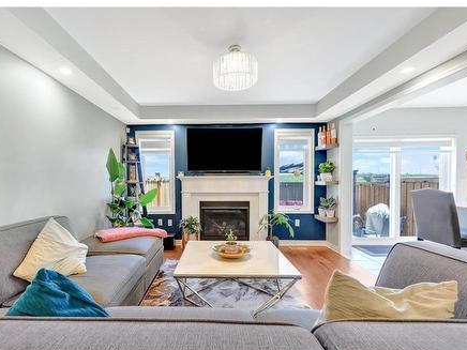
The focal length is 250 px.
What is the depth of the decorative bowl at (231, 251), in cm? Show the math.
Opposite edges: (213, 252), (250, 250)
Actual size ≈ 34.3 cm
Size in the image = √((250 - 213)² + (252 - 250)²) = 37 px
Distance = focal length · actual size / size in the image = 250 · 34.3 / 37 = 231.8 cm
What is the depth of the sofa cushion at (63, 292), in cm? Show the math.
Opposite edges: (7, 310), (108, 313)
Actual size ≈ 38.2 cm
Size in the image = √((108 - 7)² + (313 - 310)²) = 101 px
Distance = focal length · actual size / size in the image = 250 · 38.2 / 101 = 94.6 cm
